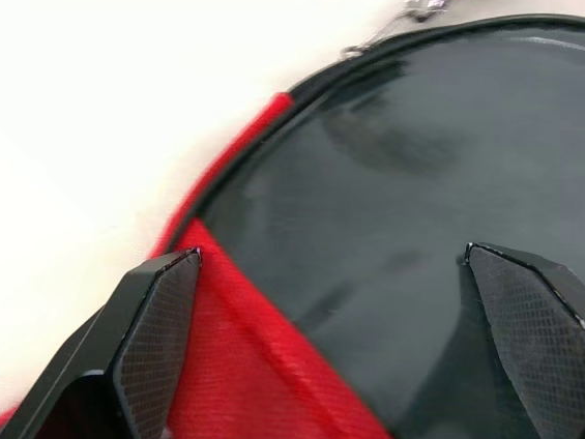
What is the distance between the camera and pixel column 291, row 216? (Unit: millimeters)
110
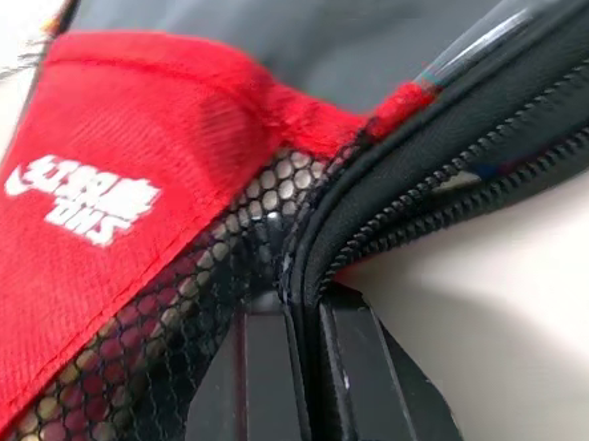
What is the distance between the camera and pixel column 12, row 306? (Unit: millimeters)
95
